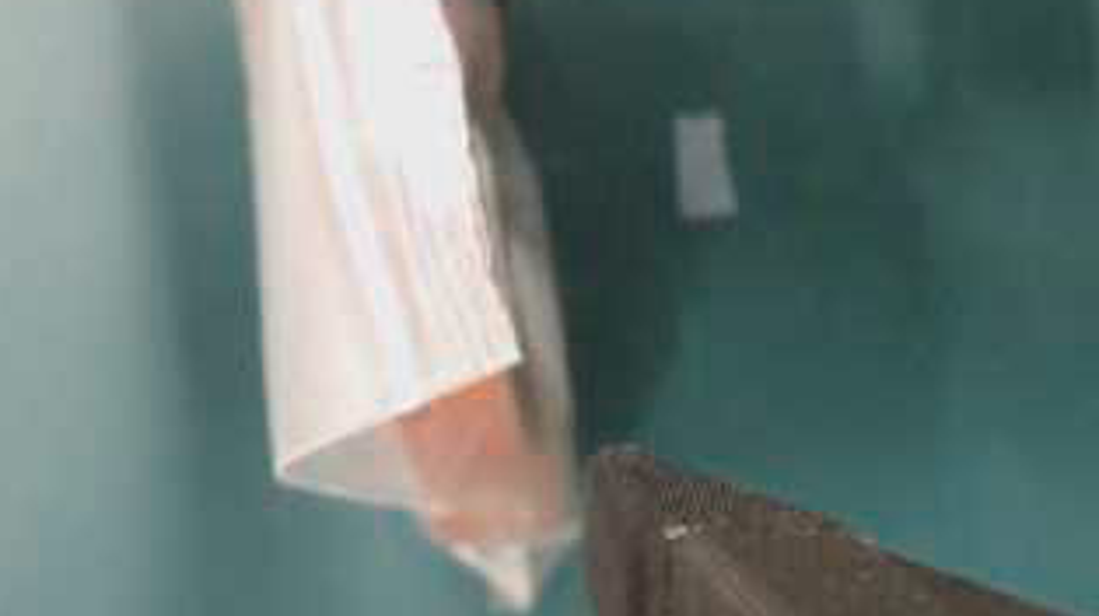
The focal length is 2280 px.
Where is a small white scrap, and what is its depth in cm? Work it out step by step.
Pixel: (705, 166)
Endpoints: (699, 112), (707, 224)
Span in the image = sqrt((707 - 699)^2 + (224 - 112)^2) = 112 px
Actual span: about 2.0 cm
Distance from the camera = focal length * actual span / span in the image = 2280 * 2.0 / 112 = 40.7 cm
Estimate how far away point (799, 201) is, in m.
0.39
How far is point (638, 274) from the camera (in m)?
0.39
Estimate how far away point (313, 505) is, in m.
0.39
